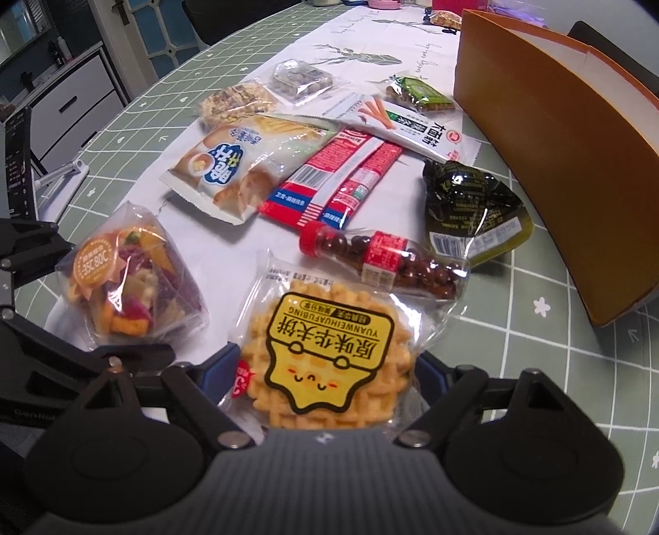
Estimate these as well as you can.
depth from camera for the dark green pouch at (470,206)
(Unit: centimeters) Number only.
18.4
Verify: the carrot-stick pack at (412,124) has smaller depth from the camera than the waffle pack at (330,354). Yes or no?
No.
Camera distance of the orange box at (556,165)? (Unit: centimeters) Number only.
16.5
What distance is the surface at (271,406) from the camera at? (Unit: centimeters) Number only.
11.6
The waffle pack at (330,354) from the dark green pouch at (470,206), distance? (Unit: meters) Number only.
0.138
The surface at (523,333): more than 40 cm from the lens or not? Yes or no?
No.
